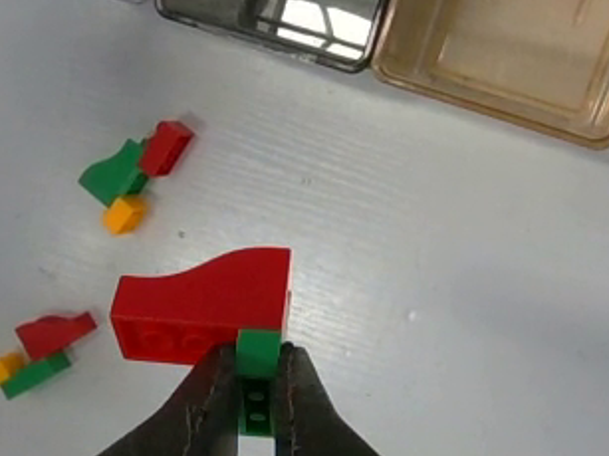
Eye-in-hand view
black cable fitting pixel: black cable fitting not found
red-and-green lego (x, y): (207, 310)
